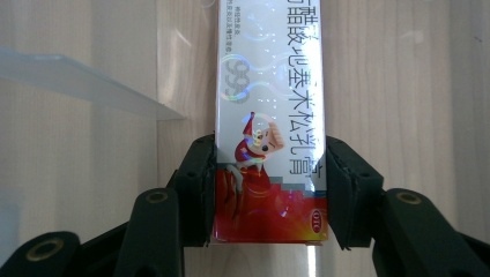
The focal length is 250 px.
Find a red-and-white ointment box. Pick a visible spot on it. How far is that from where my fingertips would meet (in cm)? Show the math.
Where the fingertips would meet: pixel (264, 157), depth ~ 11.2 cm
Red-and-white ointment box: pixel (271, 174), depth ~ 9.3 cm
Forward = object depth - fingertip depth = 9.3 - 11.2 = -1.9 cm
Right of the fingertips ~ 0.1 cm
Down from the fingertips ~ 0.5 cm
Total distance = sqrt(forward**2 + right**2 + down**2) = sqrt((-1.9)**2 + 0.1**2 + 0.5**2) = 2.0 cm
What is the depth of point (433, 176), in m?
0.131
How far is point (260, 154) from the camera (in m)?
0.094
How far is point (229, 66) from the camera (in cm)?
9.7
